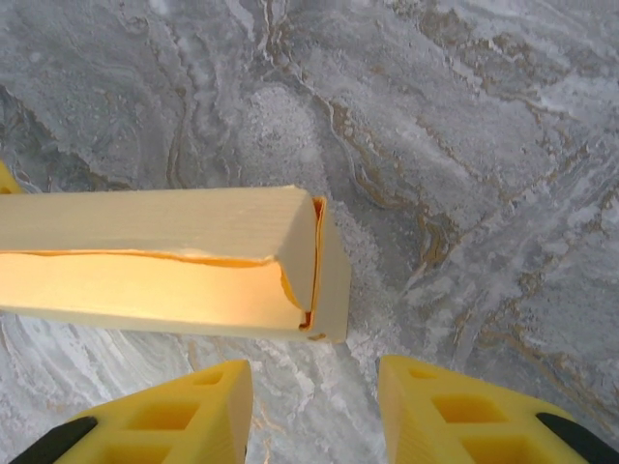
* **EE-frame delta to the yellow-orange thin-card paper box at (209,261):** 27 mm left, 24 mm up and 14 mm forward
